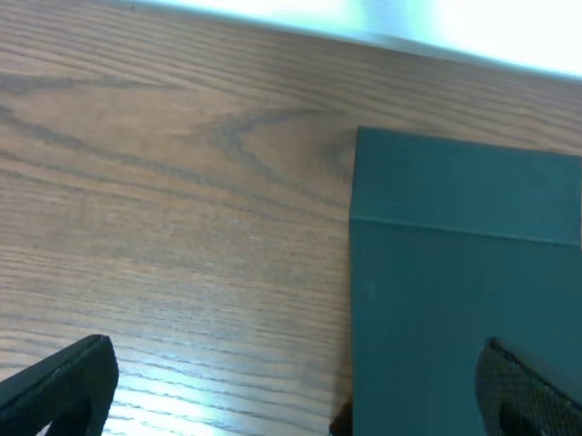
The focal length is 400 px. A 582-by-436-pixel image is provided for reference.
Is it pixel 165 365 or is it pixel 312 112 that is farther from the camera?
pixel 312 112

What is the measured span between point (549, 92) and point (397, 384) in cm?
29.3

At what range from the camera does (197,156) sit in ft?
1.045

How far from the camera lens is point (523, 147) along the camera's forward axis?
0.342 m

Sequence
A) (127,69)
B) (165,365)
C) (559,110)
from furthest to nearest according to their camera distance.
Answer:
(559,110) > (127,69) > (165,365)

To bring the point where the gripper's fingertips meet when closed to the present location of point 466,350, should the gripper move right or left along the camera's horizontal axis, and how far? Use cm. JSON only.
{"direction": "right", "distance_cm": 12.1}

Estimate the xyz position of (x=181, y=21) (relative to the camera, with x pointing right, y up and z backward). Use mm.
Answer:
(-93, 166, -331)

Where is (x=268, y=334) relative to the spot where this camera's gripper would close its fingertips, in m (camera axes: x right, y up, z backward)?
(-0.017, -0.057, -0.211)

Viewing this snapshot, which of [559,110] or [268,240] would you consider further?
[559,110]

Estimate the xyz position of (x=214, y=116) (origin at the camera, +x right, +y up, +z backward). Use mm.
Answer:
(-63, 83, -323)

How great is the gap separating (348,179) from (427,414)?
0.588 feet

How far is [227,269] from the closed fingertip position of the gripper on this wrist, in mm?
221

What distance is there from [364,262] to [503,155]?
6.30 inches

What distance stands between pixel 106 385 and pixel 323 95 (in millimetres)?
289

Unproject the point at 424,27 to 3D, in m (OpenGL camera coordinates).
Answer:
(0.115, 0.164, -0.337)

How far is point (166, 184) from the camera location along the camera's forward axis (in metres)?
0.314

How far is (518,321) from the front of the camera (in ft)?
0.944

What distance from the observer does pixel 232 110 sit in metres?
0.325

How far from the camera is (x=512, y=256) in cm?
31.9

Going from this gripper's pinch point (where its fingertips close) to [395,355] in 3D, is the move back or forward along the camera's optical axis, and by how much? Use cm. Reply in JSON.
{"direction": "forward", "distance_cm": 16.6}

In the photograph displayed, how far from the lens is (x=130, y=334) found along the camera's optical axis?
299 millimetres

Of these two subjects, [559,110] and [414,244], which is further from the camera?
[559,110]

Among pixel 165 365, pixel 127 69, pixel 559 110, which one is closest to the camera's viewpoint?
pixel 165 365

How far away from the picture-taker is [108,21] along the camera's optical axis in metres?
0.326

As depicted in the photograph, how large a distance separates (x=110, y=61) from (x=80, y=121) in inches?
2.22

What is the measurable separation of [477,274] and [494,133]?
12.7 cm

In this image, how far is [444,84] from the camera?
34.3 centimetres
